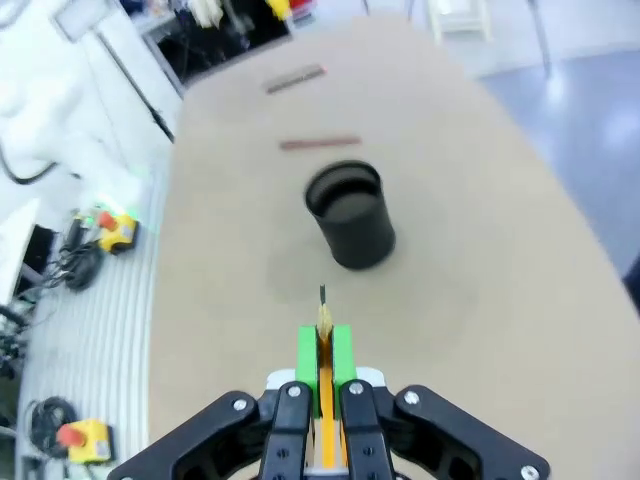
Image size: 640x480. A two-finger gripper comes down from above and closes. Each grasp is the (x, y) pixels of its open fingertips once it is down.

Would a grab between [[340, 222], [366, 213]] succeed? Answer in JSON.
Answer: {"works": false, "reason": "too_narrow"}

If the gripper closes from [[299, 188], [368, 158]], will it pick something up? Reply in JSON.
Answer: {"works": false, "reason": "slips"}

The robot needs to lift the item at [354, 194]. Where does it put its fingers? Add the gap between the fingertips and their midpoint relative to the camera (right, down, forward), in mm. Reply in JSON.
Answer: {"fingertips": [[316, 231], [389, 203]], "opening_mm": 90, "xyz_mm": [37, -38, 411]}

